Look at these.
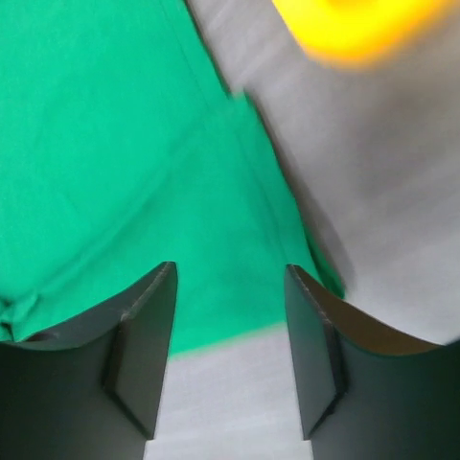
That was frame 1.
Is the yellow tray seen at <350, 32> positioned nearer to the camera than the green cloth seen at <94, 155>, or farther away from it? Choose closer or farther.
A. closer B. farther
A
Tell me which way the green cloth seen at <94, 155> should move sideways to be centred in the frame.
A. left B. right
B
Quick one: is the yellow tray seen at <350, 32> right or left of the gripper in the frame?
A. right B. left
A
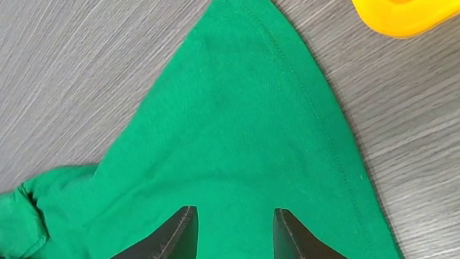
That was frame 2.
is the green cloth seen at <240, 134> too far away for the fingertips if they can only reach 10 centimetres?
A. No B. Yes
B
